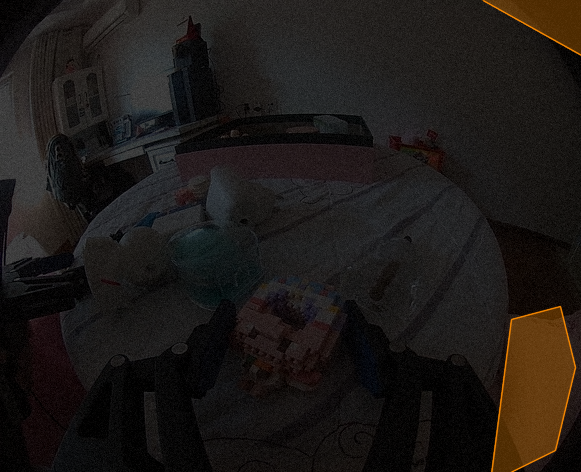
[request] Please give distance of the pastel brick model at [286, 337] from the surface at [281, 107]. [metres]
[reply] Roughly 1.520 metres in a straight line.
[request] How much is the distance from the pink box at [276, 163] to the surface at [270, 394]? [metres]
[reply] I get 0.252 metres.
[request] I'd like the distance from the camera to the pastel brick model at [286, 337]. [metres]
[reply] Roughly 0.088 metres.
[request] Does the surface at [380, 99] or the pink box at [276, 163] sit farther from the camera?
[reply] The surface at [380, 99] is further away.
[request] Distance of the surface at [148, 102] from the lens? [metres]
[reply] Around 1.215 metres.
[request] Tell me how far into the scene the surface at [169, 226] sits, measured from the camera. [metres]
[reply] 0.172 metres or so.
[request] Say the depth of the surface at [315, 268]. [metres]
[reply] Roughly 0.148 metres from the viewpoint.
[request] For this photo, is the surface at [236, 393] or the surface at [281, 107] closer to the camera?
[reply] The closer one is the surface at [236, 393].
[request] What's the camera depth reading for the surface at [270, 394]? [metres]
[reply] Its depth is about 0.085 metres.
